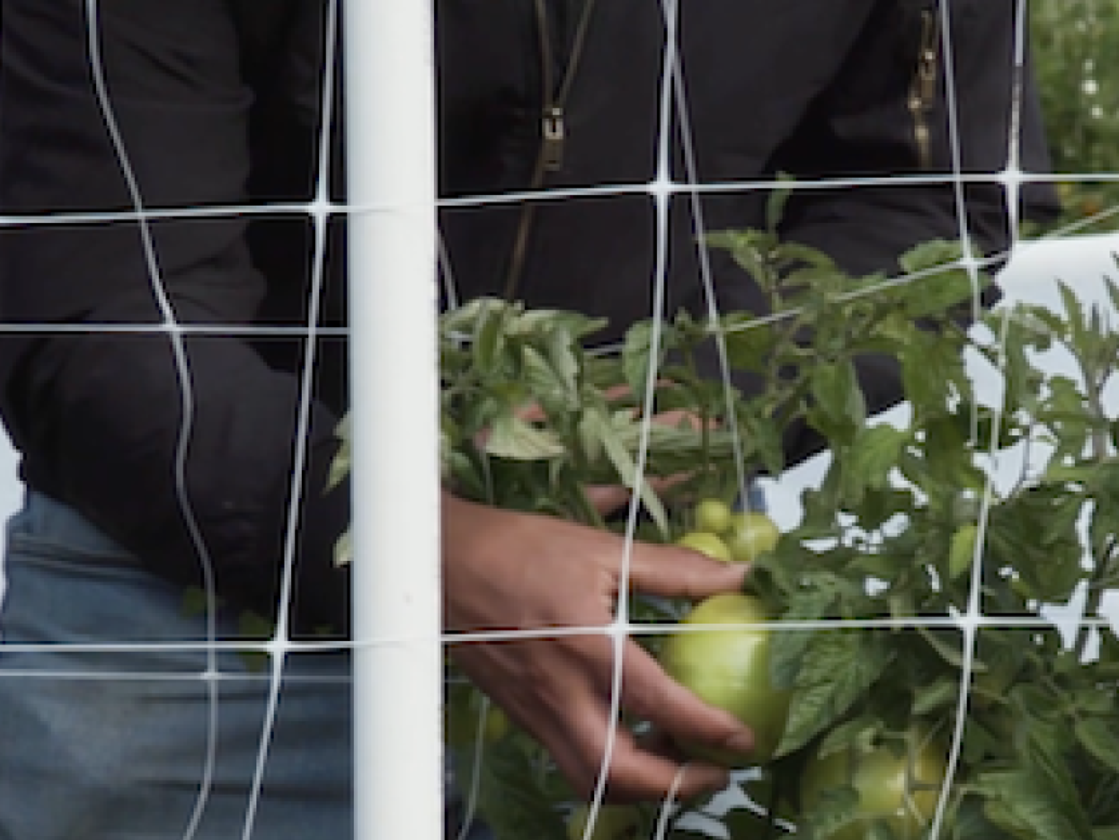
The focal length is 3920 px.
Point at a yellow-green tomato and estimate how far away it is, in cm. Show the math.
Pixel: (731, 669)
Edge pixels: (704, 600), (765, 759)
Apparent size = √((765 - 704)² + (759 - 600)²) = 170 px
Physical size ≈ 6.7 cm
Distance from the camera = focal length × physical size / apparent size = 3920 × 6.7 / 170 = 154.5 cm
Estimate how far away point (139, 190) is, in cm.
180.8
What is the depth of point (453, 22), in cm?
188.1
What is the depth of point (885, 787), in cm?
151.9
